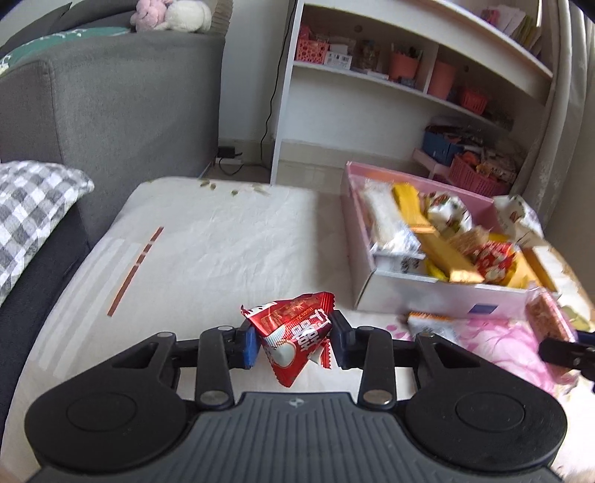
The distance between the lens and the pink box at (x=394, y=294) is 20.1 centimetres.
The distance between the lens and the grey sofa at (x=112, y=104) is 30.0 centimetres.
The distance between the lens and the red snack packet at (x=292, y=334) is 12.8 centimetres.
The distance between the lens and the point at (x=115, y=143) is 34.1 centimetres.
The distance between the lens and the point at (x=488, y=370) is 6.1 centimetres.
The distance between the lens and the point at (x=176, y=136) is 57.9 centimetres.
